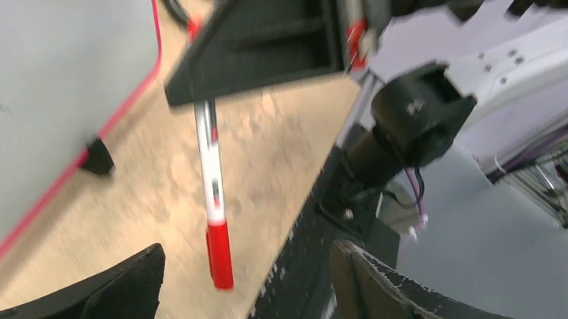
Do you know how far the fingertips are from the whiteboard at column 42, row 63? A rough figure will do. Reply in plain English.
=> The fingertips are 17 cm from the whiteboard at column 42, row 63.
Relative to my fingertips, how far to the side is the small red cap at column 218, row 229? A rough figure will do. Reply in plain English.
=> From here, 2 cm left.
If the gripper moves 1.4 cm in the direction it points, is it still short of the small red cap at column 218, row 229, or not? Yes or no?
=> Yes.
